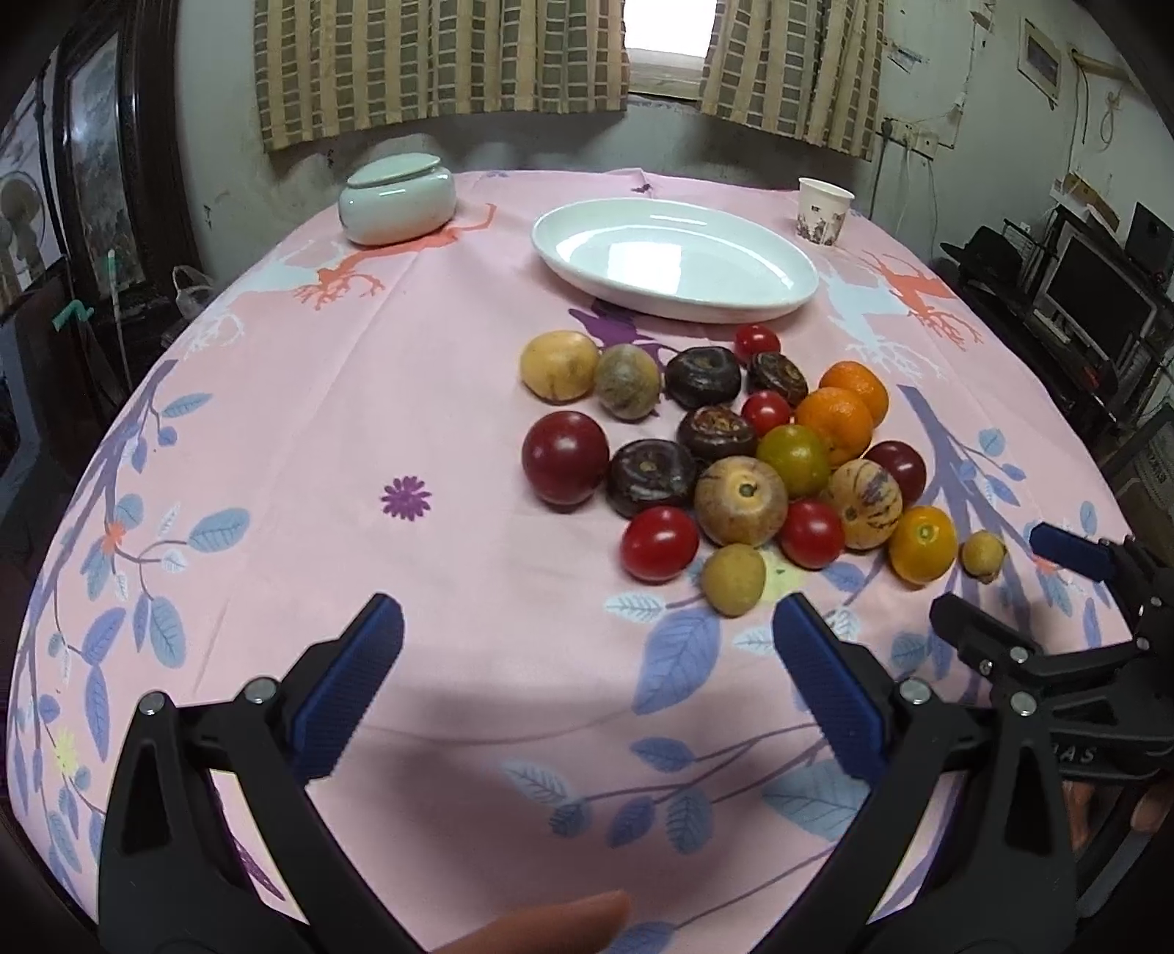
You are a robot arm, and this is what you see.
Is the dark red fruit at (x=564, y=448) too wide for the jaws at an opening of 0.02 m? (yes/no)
Yes

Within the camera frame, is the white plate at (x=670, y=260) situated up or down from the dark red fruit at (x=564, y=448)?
Up

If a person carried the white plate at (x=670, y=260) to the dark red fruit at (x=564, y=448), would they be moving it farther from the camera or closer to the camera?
Closer

